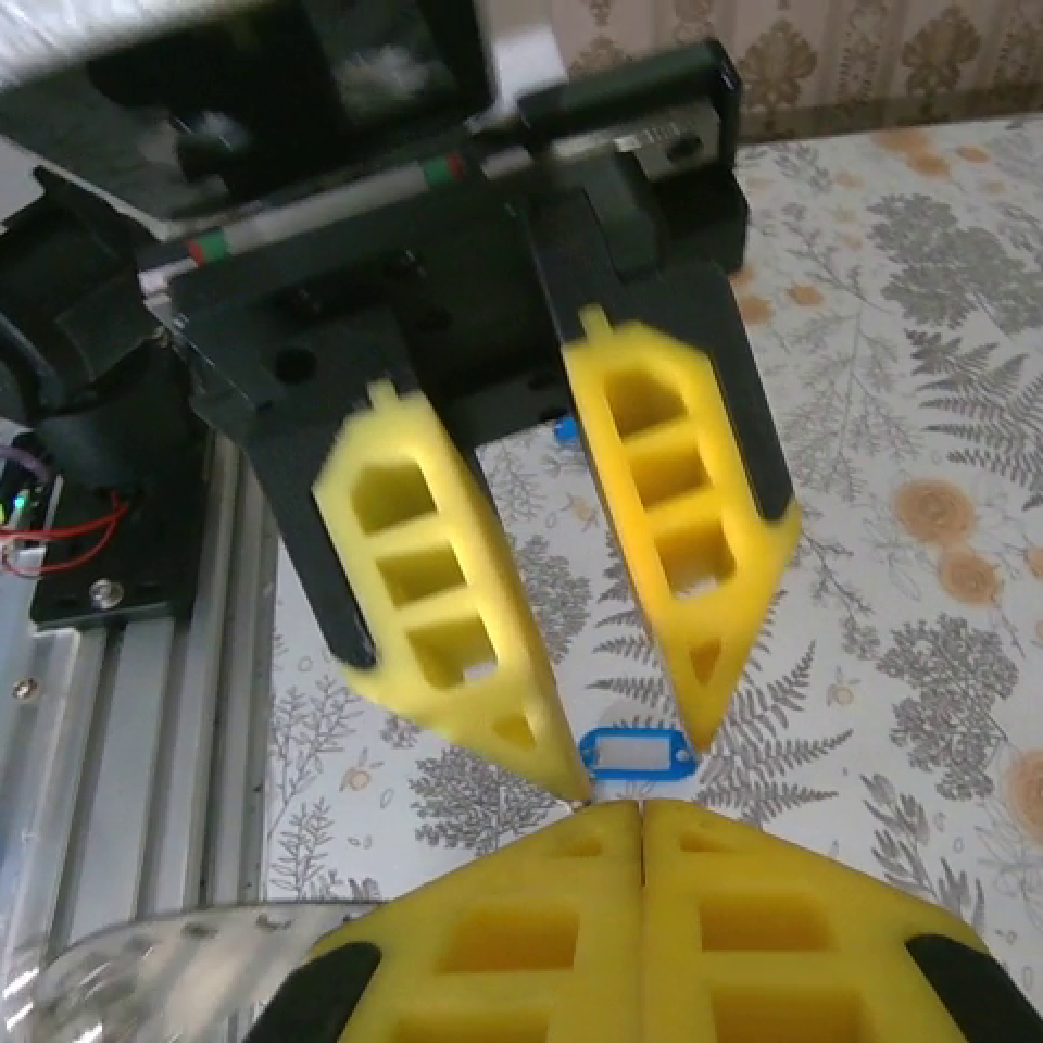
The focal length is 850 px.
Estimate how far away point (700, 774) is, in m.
0.34
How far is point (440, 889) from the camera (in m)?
0.07
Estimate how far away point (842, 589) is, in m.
0.39
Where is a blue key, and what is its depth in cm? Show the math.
Position in the image: (635, 752)
Endpoints: (636, 729), (638, 784)
Size in the image = sqrt((638 - 636)^2 + (784 - 729)^2) = 55 px
Actual size: about 2.2 cm
Depth = focal length * actual size / size in the image = 850 * 2.2 / 55 = 34.0 cm
